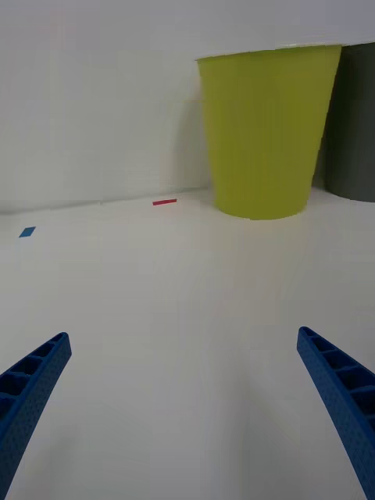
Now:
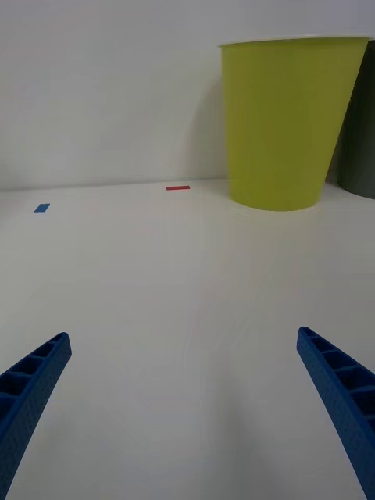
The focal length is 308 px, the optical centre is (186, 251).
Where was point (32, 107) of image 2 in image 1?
[12, 130]
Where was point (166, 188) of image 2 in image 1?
[153, 203]
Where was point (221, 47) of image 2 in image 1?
[198, 61]
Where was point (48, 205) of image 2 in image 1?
[33, 228]
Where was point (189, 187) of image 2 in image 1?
[176, 200]
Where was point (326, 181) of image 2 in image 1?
[313, 186]
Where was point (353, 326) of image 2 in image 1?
[350, 335]
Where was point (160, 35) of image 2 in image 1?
[137, 52]
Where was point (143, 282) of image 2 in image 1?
[133, 303]
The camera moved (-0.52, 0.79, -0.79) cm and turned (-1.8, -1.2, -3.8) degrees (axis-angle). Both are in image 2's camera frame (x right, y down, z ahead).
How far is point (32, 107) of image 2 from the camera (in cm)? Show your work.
In image 1: (12, 130)
Lens distortion: small
Without the rotation = (12, 130) rotated by (1.8, 1.2, 3.8) degrees = (27, 109)
Parallax in x = 27 - 32 = -5 px, too small to triangulate
Estimated depth ≈ 53.8 cm
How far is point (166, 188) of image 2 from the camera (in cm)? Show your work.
In image 1: (153, 203)
Lens distortion: small
Without the rotation = (153, 203) rotated by (1.8, 1.2, 3.8) degrees = (163, 191)
Parallax in x = 163 - 166 = -3 px, too small to triangulate
Estimated depth ≈ 59.0 cm
